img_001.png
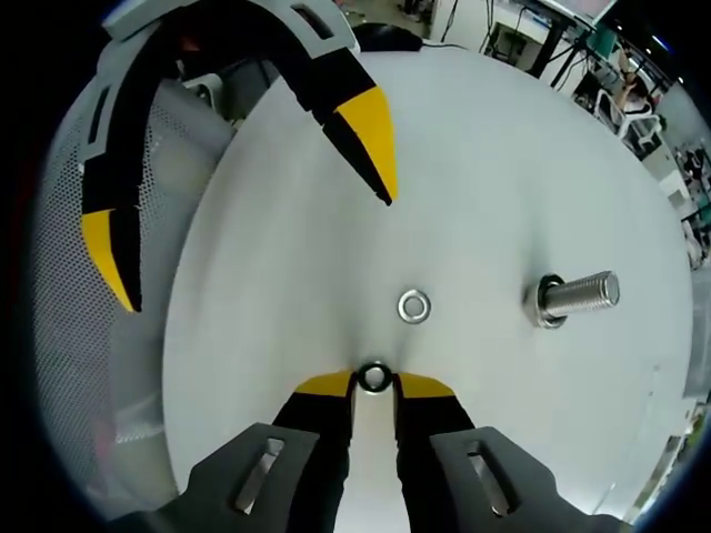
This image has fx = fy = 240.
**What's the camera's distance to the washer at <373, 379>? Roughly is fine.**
Seen from the camera, the washer at <373, 379> lies at a depth of 0.12 meters.

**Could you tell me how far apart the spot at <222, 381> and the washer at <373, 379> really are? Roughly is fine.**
The distance from the spot at <222, 381> to the washer at <373, 379> is 0.10 meters.

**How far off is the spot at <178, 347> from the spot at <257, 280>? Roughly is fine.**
The segment joining the spot at <257, 280> and the spot at <178, 347> has a length of 0.08 meters.

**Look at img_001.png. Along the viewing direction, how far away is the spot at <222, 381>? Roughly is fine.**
As far as I can tell, the spot at <222, 381> is 0.12 meters from the camera.

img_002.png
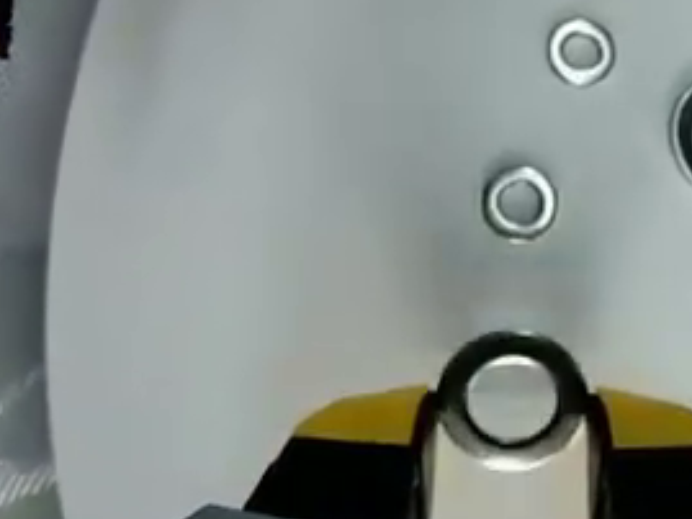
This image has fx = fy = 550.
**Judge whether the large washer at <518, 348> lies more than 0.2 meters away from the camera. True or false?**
false

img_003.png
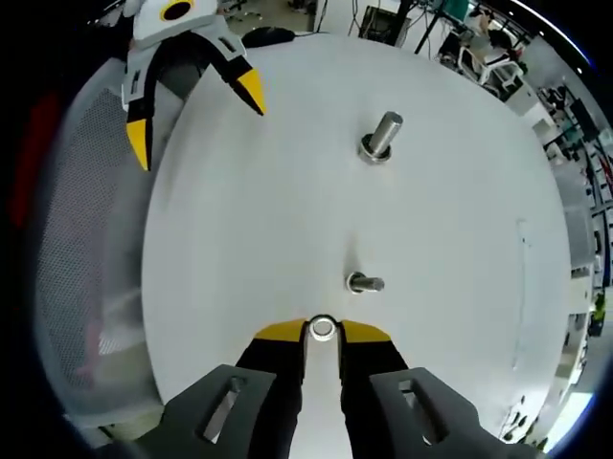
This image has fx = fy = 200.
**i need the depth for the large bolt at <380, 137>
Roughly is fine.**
Seen from the camera, the large bolt at <380, 137> lies at a depth of 0.18 meters.

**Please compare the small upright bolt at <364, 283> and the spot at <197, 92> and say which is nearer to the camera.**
The small upright bolt at <364, 283> and the spot at <197, 92> differ in depth, and the closer of them is the small upright bolt at <364, 283>.

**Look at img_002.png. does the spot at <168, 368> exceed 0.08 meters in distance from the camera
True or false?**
true

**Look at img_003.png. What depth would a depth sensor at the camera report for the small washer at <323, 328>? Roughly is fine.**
The small washer at <323, 328> appears at a camera distance of 0.12 meters.

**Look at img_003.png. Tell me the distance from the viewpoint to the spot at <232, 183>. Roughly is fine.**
The camera sees the spot at <232, 183> at a depth of 0.20 meters.

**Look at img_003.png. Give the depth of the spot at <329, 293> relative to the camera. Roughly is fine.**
The spot at <329, 293> has a depth from the camera of 0.18 meters.

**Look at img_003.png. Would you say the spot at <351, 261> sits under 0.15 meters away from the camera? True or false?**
false

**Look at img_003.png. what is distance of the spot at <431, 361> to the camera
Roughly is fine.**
The scene depth at the spot at <431, 361> is 0.17 meters.

